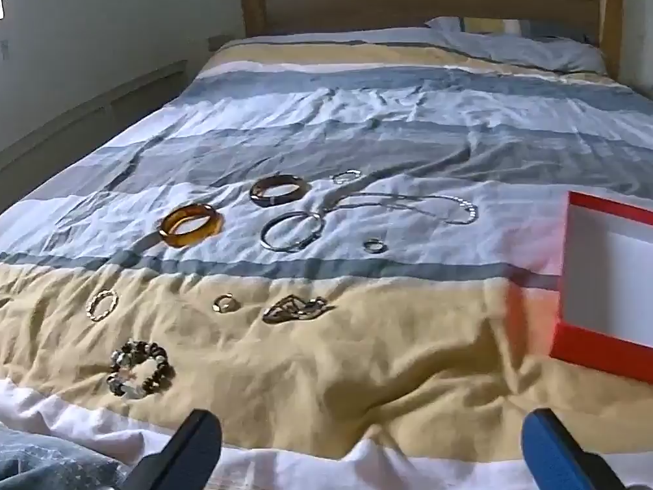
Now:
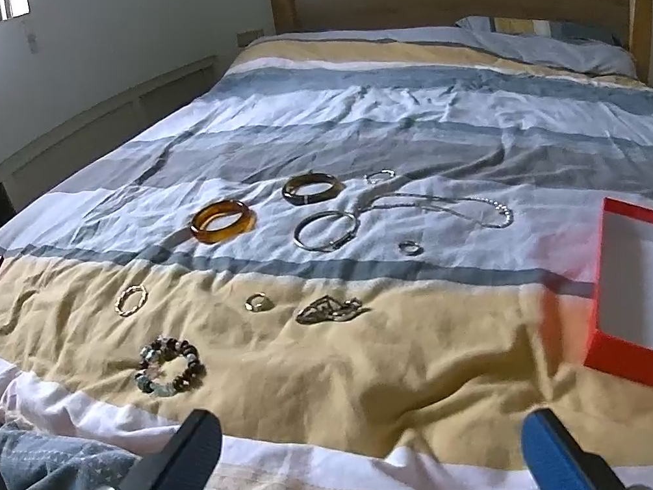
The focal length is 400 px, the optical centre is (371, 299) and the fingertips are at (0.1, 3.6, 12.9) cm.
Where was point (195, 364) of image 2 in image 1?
[164, 365]
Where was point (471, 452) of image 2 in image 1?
[436, 444]
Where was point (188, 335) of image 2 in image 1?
[157, 337]
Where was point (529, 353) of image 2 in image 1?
[493, 346]
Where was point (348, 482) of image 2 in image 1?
out of view
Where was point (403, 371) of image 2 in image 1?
[367, 367]
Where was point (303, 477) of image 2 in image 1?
[268, 486]
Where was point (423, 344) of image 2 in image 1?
[387, 340]
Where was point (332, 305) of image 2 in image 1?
[297, 304]
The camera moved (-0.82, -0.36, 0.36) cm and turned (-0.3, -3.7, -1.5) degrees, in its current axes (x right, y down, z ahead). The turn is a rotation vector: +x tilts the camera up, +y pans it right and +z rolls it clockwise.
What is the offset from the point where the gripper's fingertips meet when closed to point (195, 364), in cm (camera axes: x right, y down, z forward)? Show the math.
In image 1: (164, 365)
Lens distortion: too large to triangulate
Estimated depth: about 27.9 cm
Right of the camera: about -13.3 cm
Down from the camera: about 4.9 cm
Offset = (right, down, depth) - fingertips = (-13.3, 4.9, 27.9) - (0.1, 3.6, 12.9) = (-13.4, 1.3, 15.0) cm
Between the fingers? no
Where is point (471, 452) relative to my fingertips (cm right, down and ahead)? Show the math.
In image 1: (436, 444)
Lens distortion: too large to triangulate
Estimated depth: about 22.1 cm
Right of the camera: about 6.0 cm
Down from the camera: about 9.1 cm
Offset = (right, down, depth) - fingertips = (6.0, 9.1, 22.1) - (0.1, 3.6, 12.9) = (5.9, 5.5, 9.2) cm
Between the fingers? no
